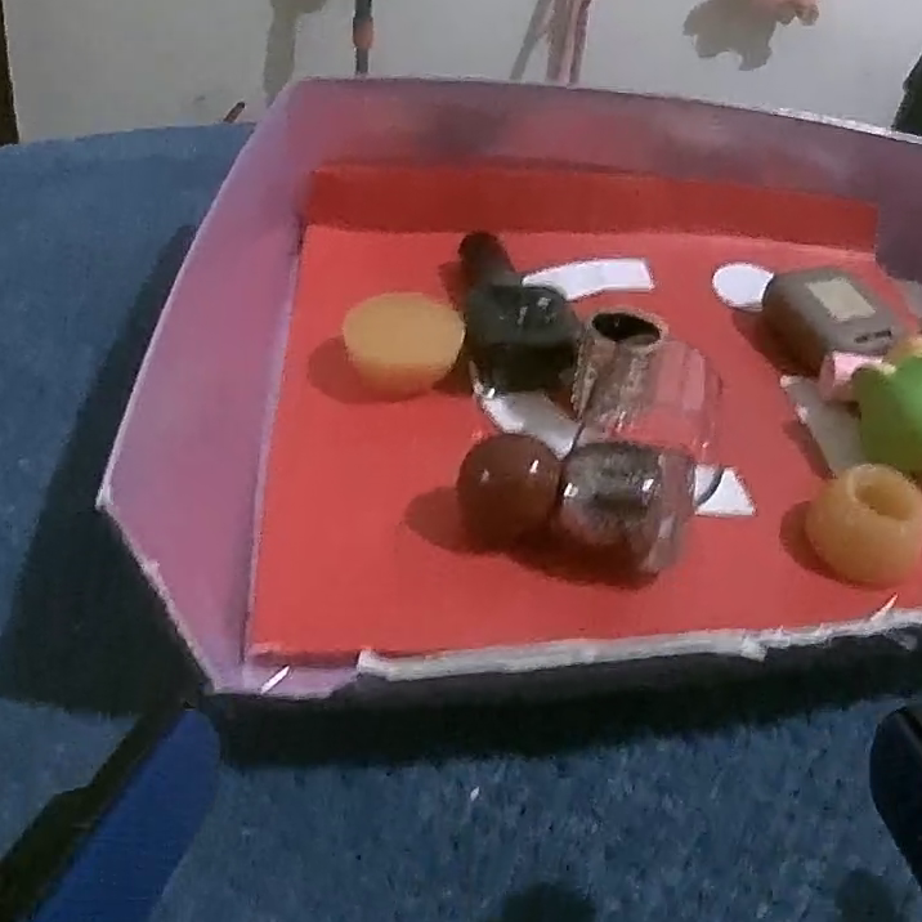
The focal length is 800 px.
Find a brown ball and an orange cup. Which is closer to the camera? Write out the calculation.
Brown ball: pixel (509, 492), depth ≈ 18.6 cm
Orange cup: pixel (402, 344), depth ≈ 23.3 cm
Depths: 18.6 < 23.3
Closer to the camera: brown ball
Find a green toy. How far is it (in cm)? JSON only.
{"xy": [917, 424], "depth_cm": 22.0}
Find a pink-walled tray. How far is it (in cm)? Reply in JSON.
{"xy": [187, 383], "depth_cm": 15.4}
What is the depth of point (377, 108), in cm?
27.4
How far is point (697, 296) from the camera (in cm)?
30.4
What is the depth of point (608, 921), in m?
0.139
